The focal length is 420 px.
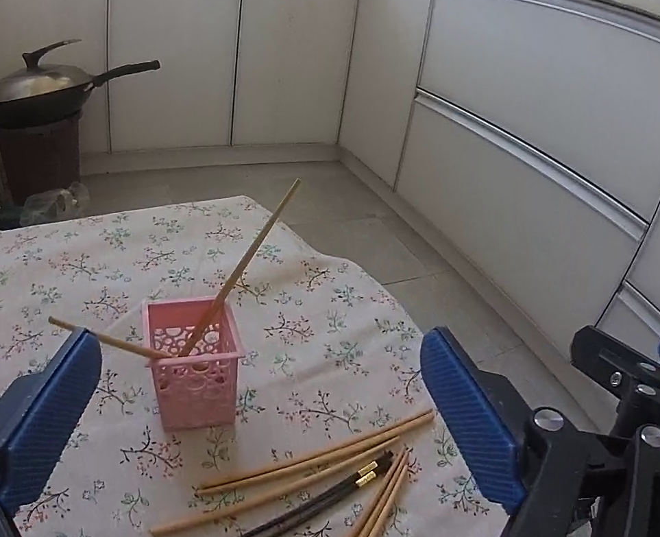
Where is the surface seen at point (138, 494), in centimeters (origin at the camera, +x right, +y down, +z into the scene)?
(-14.8, 19.4, 29.0)

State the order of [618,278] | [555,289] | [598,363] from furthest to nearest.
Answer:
[555,289], [618,278], [598,363]

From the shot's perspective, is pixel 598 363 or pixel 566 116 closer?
pixel 598 363

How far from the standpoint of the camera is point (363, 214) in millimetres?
1305

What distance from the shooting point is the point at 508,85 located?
2.613 feet

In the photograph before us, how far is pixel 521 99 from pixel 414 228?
548 mm

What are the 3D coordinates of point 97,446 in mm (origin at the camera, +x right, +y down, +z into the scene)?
(-198, 166, 312)

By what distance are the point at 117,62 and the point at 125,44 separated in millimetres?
59

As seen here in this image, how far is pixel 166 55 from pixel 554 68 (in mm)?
1036

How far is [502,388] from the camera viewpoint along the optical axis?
97 millimetres

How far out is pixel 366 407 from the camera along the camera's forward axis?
0.416 meters

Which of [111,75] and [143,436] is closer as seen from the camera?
[143,436]

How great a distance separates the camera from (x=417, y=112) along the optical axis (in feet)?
3.575

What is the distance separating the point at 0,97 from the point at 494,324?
1286mm

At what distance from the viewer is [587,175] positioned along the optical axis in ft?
2.211

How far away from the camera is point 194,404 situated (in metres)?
0.334

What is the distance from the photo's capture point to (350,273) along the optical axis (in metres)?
0.598

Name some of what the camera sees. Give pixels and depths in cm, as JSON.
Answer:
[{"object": "floral tablecloth", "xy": [125, 265], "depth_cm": 50.5}, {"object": "pink lattice basket", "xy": [194, 370], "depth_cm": 30.9}, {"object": "brown stand", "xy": [40, 158], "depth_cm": 83.6}]
